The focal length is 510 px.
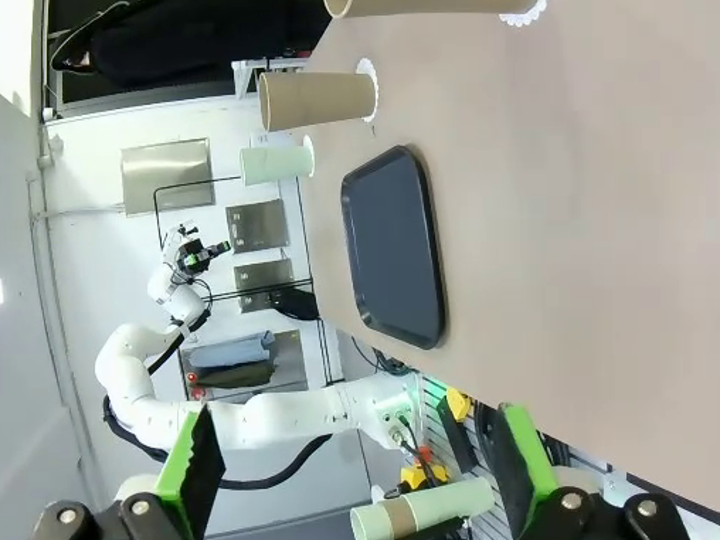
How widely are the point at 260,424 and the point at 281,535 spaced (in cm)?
415.5

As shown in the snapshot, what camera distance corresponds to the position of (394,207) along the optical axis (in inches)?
27.69

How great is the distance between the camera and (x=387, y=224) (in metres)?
0.738

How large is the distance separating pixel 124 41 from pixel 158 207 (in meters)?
2.248

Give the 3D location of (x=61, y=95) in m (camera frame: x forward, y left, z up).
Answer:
(4.061, 2.778, 1.642)

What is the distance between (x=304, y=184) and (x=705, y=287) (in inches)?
42.11

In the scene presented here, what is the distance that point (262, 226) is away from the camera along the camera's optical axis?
442.8cm

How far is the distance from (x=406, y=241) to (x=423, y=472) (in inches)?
22.99

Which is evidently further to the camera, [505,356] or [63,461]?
[63,461]

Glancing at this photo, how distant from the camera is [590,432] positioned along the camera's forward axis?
379 millimetres

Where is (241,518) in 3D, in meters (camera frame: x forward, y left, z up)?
(4.251, 1.076, -2.268)

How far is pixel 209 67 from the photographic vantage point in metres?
2.524

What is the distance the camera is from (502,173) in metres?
0.454

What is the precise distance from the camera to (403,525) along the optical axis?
30.79 inches

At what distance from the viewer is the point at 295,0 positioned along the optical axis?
2.365 meters

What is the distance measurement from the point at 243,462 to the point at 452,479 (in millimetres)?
3751

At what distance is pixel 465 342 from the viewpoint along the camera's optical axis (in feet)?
1.875

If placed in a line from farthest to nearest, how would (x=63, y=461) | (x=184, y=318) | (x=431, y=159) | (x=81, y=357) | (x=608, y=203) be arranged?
(x=81, y=357) → (x=63, y=461) → (x=184, y=318) → (x=431, y=159) → (x=608, y=203)

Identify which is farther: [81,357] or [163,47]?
[81,357]

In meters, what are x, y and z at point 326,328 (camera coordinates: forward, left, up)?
(4.642, 0.302, -0.527)

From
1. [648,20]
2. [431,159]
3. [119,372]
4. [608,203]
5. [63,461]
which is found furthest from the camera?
[63,461]

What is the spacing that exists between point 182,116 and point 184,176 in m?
0.552

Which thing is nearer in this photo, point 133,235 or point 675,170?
point 675,170
